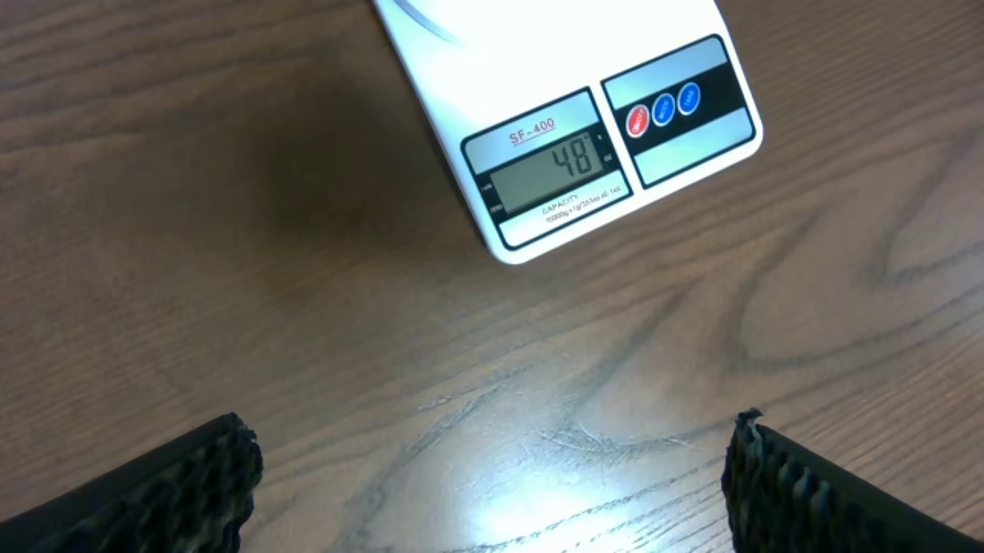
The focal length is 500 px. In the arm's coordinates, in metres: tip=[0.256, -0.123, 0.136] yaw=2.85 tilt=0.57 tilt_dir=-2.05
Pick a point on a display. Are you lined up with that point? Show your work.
Display: pixel (554, 160)
Where the gripper would land: (458, 378)
Offset right in the image ≈ 0.042 m
Offset up in the image ≈ 0.101 m
Image right, in the arm's axes = (cos(yaw), sin(yaw)) = (cos(2.85), sin(2.85)) = (-0.958, 0.287)
Image up, in the arm's axes = (-sin(yaw), cos(yaw)) = (-0.287, -0.958)
Move = offset right * image right + offset up * image up = 0.042 * (-0.958, 0.287) + 0.101 * (-0.287, -0.958) = (-0.069, -0.085) m
New position = tip + move = (0.256, -0.123) + (-0.069, -0.085) = (0.187, -0.208) m
Distance to move = sqrt((-0.069)^2 + (-0.085)^2) = 0.109 m
Lined up (within 0.02 m)? 0.109 >= 0.02, so no
